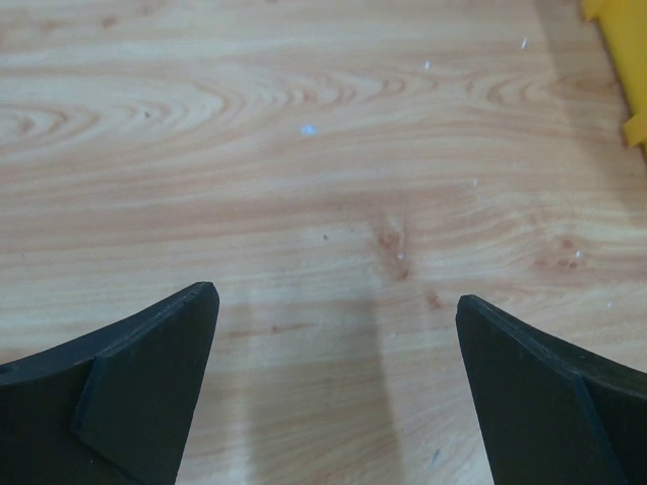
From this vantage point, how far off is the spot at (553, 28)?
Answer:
10.5 in
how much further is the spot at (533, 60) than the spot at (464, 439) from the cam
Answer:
2.8 in
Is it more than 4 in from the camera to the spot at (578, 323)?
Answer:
yes
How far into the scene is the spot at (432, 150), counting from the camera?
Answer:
9.2 in
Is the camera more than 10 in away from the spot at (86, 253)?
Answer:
no
